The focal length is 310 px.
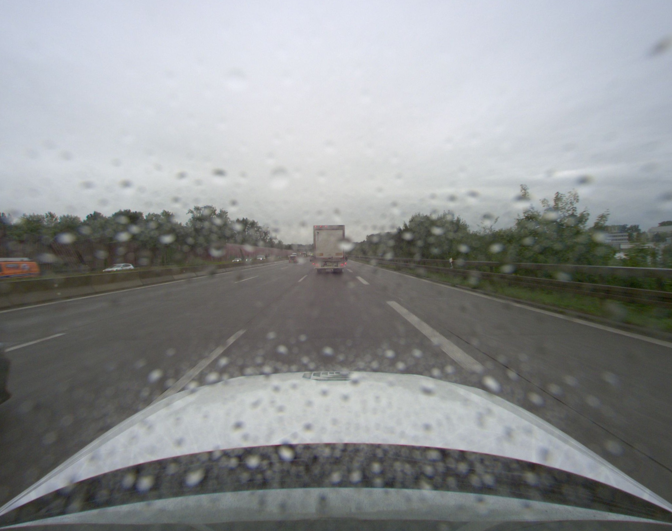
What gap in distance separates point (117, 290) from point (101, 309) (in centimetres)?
634

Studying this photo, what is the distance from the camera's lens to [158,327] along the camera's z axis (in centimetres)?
670

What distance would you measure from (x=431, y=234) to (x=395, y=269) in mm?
12388

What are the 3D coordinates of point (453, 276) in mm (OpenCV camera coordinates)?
(6399, 576, 17560)

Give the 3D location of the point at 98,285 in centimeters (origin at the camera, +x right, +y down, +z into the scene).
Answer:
(-1063, 86, 1362)

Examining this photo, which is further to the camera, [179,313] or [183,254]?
[183,254]

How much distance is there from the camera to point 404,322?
7.04 metres

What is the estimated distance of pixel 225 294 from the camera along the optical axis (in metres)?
12.5

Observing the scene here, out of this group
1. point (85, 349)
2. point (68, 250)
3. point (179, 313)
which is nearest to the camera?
point (85, 349)

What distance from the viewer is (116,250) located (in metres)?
45.0

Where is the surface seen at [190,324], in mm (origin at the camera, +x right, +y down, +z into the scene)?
(-3254, 1287, 6933)

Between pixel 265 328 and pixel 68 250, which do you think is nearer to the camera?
pixel 265 328

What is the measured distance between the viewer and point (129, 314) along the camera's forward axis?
833 centimetres

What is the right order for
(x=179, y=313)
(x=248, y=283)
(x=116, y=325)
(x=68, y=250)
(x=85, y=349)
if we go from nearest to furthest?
(x=85, y=349) → (x=116, y=325) → (x=179, y=313) → (x=248, y=283) → (x=68, y=250)

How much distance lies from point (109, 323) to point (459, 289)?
1231 cm

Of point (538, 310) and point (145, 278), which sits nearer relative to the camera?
point (538, 310)

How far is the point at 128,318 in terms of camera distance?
768cm

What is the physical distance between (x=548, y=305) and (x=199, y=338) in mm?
8816

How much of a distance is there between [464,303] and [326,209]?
1658cm

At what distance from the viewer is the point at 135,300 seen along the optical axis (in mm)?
10858

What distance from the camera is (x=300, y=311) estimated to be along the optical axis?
28.1 feet

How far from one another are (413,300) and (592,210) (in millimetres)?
14593

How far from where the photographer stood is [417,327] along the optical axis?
659 cm
